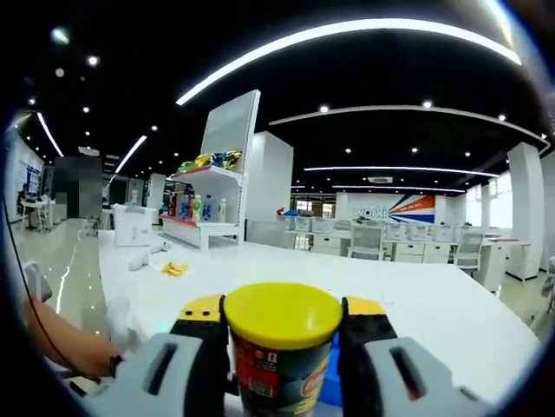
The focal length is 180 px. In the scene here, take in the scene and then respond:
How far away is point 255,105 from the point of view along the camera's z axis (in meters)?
1.37

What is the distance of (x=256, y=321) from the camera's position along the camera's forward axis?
2.93 inches

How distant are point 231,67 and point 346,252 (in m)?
2.75

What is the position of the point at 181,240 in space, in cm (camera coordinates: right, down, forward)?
(-77.6, 23.0, 118.0)

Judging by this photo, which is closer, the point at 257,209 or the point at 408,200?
the point at 257,209

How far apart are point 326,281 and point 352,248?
1.82 m

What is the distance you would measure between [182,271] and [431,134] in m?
4.24

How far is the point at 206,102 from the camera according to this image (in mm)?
2579

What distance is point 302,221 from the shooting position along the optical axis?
2.81 m

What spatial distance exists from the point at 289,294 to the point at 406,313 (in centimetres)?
48.6

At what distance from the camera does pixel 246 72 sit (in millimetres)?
2022

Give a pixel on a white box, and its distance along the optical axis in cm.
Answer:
(132, 224), 76.1 cm

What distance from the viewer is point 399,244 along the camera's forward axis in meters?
2.01

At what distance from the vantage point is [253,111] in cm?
136.1

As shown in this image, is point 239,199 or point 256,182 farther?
point 256,182

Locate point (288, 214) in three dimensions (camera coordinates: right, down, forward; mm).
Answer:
(25, 81, 2950)

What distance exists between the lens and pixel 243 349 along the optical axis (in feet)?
0.23

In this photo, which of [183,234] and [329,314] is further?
[183,234]
